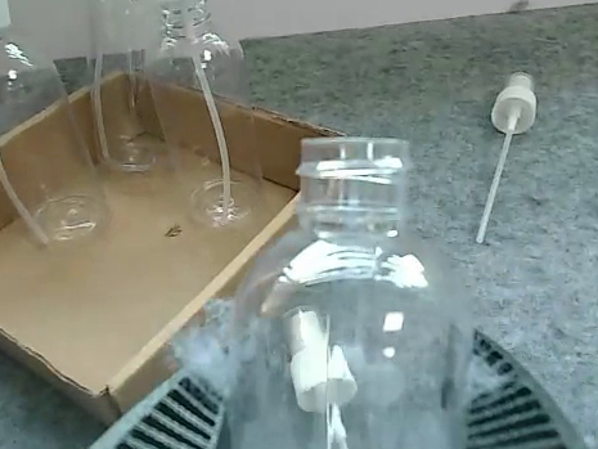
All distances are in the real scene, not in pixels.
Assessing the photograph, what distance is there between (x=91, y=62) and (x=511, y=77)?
237mm

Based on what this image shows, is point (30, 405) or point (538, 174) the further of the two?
point (538, 174)

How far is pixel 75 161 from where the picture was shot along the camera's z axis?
0.949ft

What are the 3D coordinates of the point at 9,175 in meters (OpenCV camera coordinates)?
(-0.130, -0.022, 0.263)

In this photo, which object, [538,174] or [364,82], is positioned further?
[364,82]

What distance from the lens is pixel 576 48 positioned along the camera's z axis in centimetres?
39.8

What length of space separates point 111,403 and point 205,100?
12.8cm

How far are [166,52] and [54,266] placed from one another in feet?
0.38

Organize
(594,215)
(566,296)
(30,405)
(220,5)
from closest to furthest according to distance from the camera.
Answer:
(30,405) < (566,296) < (594,215) < (220,5)

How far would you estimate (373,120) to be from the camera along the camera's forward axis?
1.155 ft

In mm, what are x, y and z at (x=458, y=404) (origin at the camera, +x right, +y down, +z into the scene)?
(29, 32, 103)

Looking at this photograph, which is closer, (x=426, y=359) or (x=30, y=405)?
(x=426, y=359)

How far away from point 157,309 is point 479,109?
0.735ft

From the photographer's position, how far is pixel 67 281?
10.50 inches

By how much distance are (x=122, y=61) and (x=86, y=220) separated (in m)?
0.09

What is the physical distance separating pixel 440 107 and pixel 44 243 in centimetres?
23.7

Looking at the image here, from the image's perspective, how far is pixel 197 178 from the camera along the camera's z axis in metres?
0.28

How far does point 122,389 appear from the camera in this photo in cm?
17.9

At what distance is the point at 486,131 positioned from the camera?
337 mm

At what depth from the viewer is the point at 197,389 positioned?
10.8cm

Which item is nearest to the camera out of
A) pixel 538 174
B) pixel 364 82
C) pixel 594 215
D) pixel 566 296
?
pixel 566 296

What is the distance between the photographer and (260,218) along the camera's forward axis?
29.1 cm

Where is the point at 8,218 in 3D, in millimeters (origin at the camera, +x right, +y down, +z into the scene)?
(-147, -3, 294)
